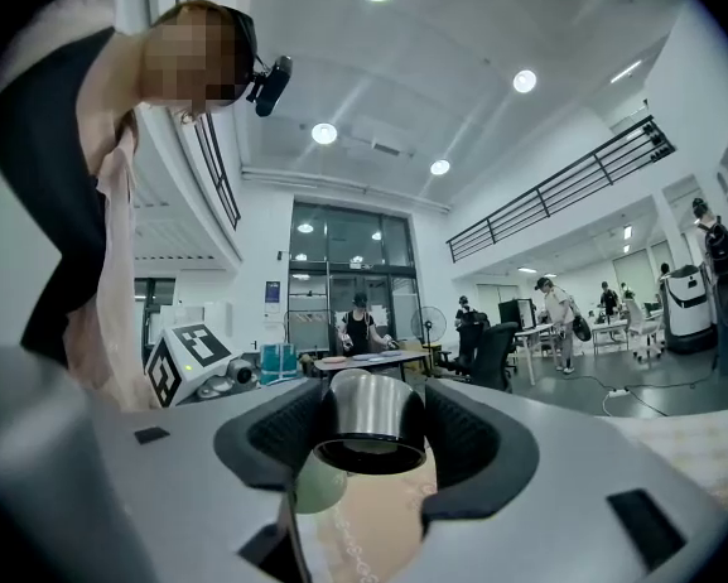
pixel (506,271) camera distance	484.3cm
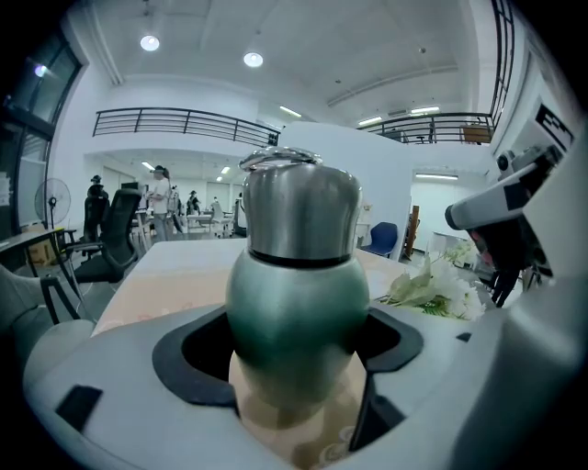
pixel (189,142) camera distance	284.3cm
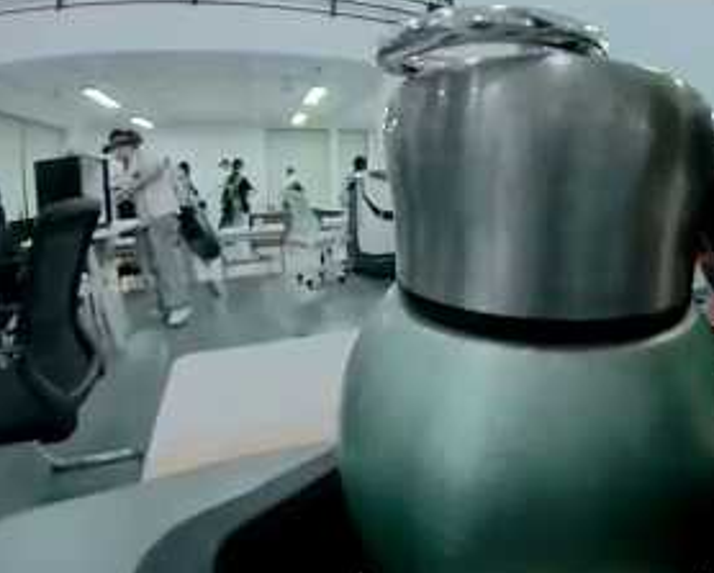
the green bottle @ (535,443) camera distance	9.5cm
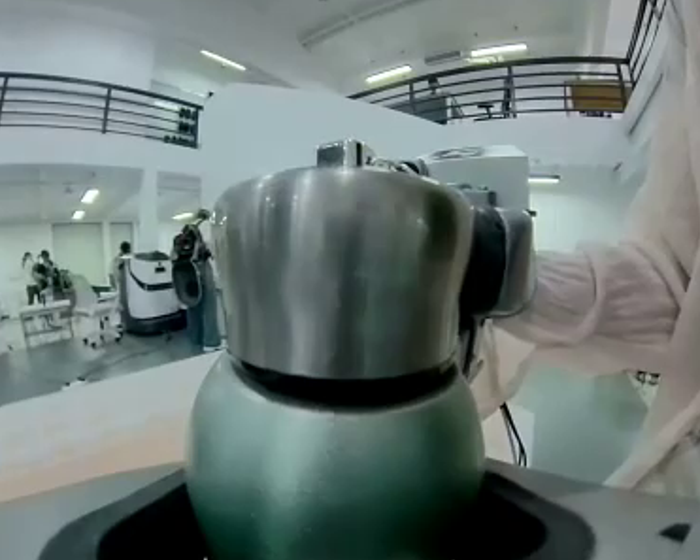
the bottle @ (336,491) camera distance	9.2cm
